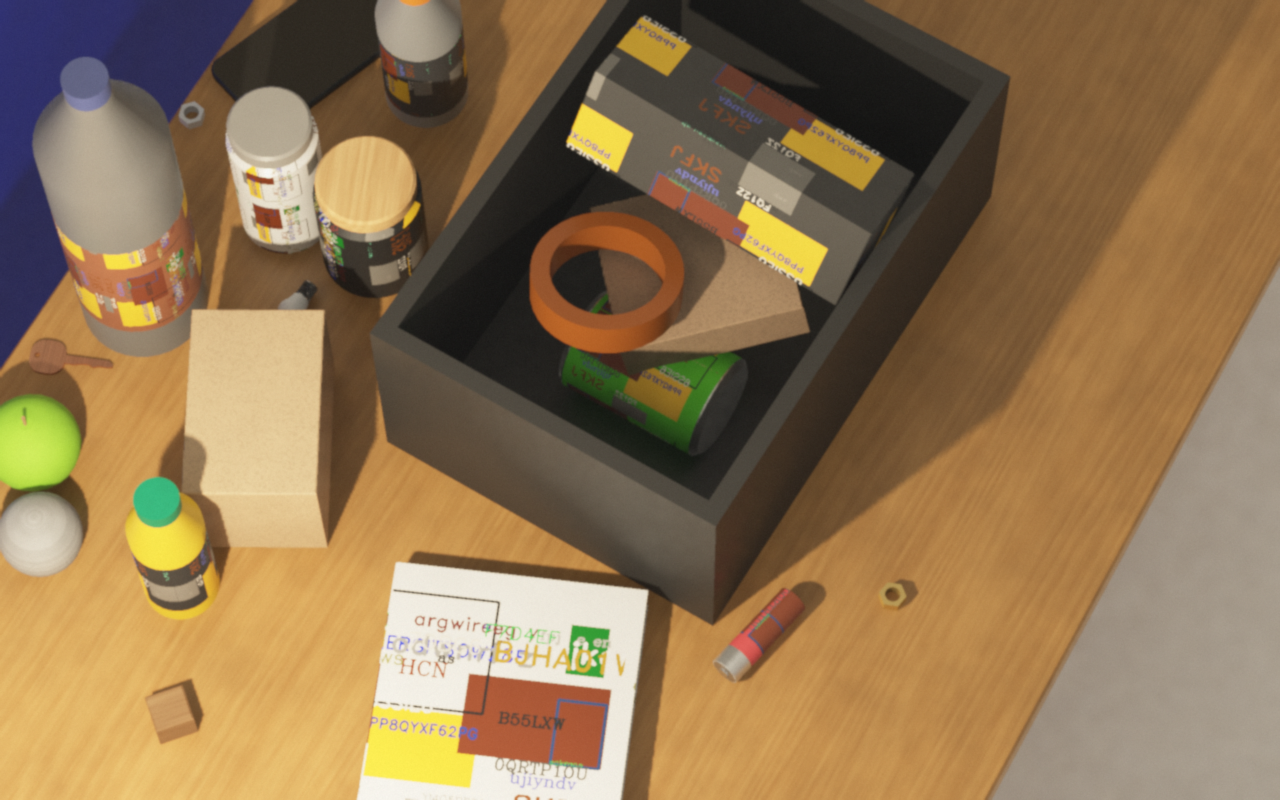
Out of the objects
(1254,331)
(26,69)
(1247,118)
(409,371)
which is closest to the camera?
(409,371)

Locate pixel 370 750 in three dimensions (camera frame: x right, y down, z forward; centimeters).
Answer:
(-17.6, 22.9, 251.8)

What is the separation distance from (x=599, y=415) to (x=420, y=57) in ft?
0.903

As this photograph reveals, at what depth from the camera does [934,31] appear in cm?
277.3

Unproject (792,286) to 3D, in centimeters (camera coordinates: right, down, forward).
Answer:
(10.1, -7.5, 254.5)

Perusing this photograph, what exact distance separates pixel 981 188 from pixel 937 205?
0.119 m

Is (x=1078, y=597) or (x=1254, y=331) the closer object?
(x=1078, y=597)

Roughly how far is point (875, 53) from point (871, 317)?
192mm

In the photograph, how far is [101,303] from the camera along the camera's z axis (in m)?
2.601

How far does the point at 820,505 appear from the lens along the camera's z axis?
2617 mm

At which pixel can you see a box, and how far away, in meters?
(738, 159), 2.494 meters

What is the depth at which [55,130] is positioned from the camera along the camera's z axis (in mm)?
2441

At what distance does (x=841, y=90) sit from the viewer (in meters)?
2.681

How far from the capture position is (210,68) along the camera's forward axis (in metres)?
2.764

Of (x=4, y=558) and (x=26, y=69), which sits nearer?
(x=4, y=558)

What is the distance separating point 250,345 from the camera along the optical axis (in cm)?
257.0

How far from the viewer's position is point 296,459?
253.4 cm

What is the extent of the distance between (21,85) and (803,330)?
0.772 m

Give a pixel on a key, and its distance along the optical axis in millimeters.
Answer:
(58, 358), 2664 millimeters
